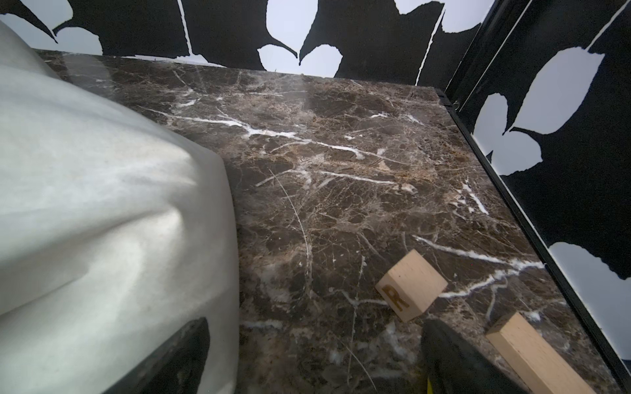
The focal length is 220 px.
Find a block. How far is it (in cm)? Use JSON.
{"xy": [411, 285], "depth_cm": 14.8}
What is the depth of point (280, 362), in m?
0.141
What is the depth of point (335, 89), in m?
0.345
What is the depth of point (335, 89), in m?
0.345
